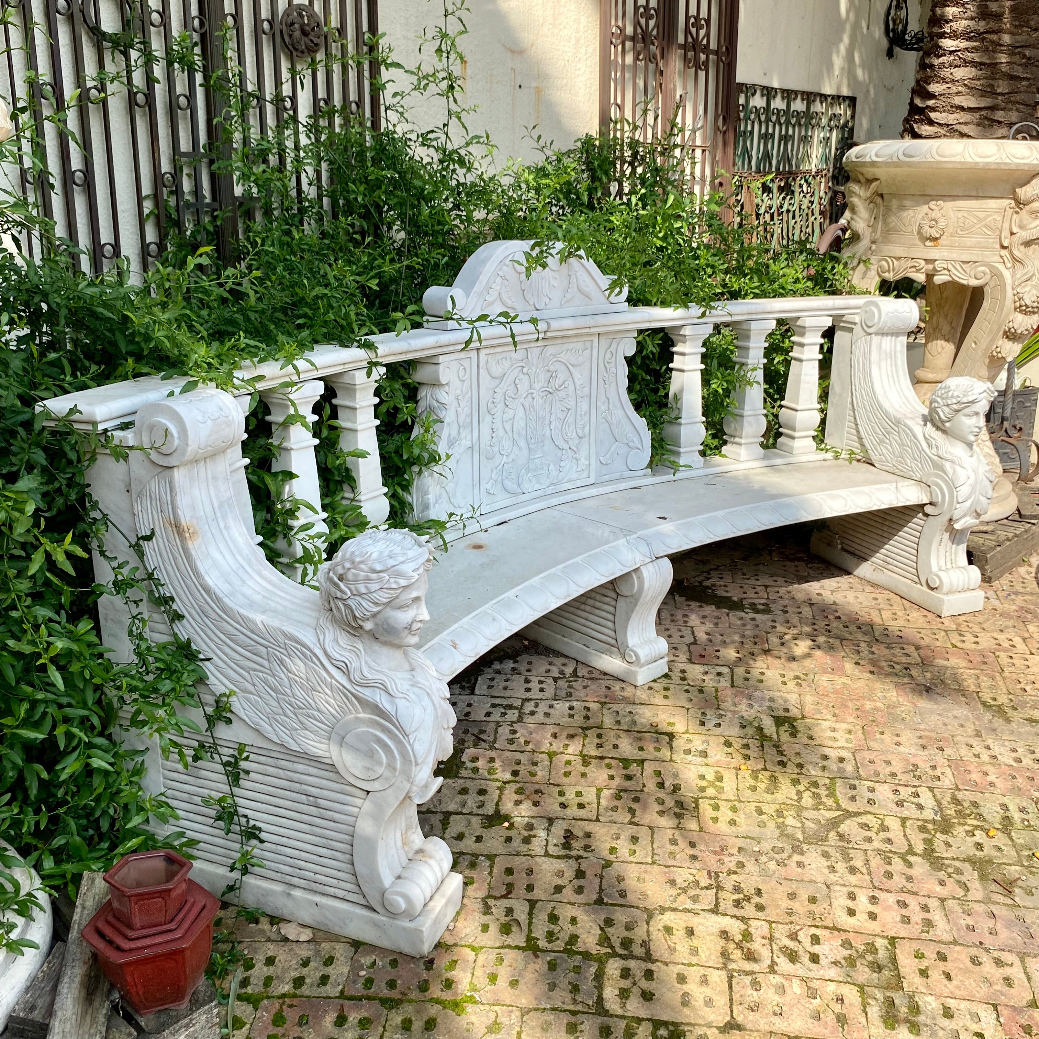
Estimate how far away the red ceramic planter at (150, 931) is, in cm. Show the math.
Edges: (153, 850), (152, 1012)
Real span ~ 33.3 cm
Span in pixels = sqrt((153 - 152)**2 + (1012 - 850)**2) = 162 px
Focal length ~ 1050 px
Distance = focal length * real span / span in pixels = 1050 * 33.3 / 162 = 215.8 cm
